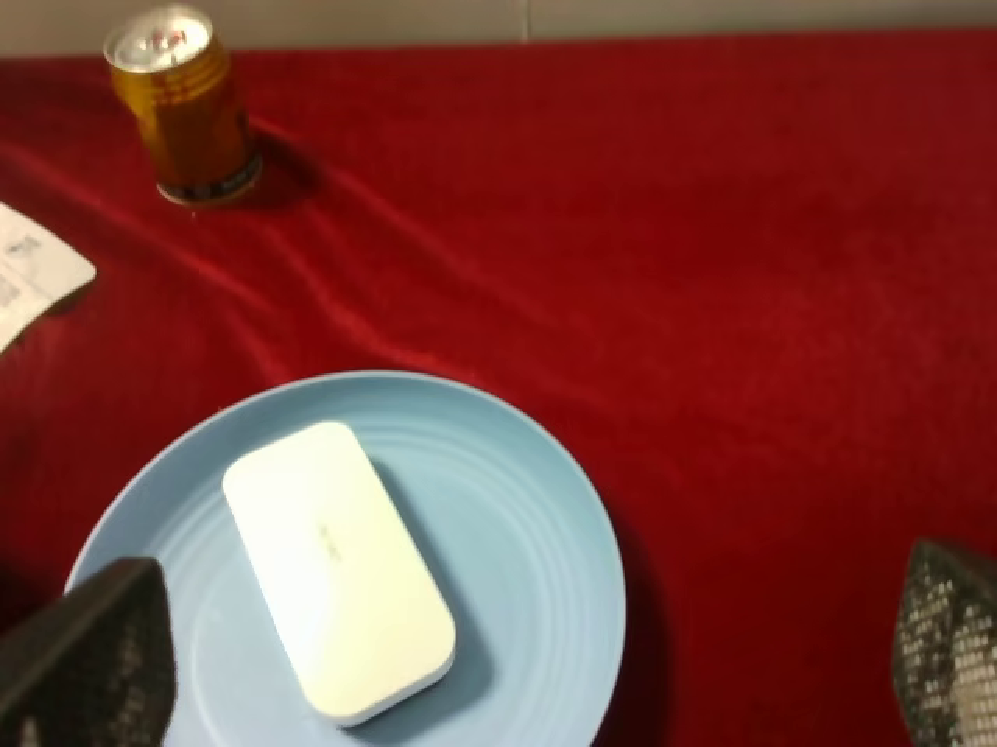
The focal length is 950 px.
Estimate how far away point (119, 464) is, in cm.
45.0
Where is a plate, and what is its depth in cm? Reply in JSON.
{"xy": [546, 514], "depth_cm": 40.8}
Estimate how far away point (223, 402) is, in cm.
47.1
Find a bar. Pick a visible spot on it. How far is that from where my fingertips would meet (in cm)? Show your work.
Where the fingertips would meet: at (521, 610), depth ≈ 12.0 cm
Bar: at (338, 567), depth ≈ 38.3 cm
Ahead = object depth - fingertip depth = 38.3 - 12.0 = 26.3 cm
Right of the fingertips ≈ -6.8 cm
Down from the fingertips ≈ 4.8 cm
Total distance = √(ahead² + right² + down²) = √(26.3² + (-6.8)² + 4.8²) = 27.6 cm
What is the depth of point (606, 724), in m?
0.363
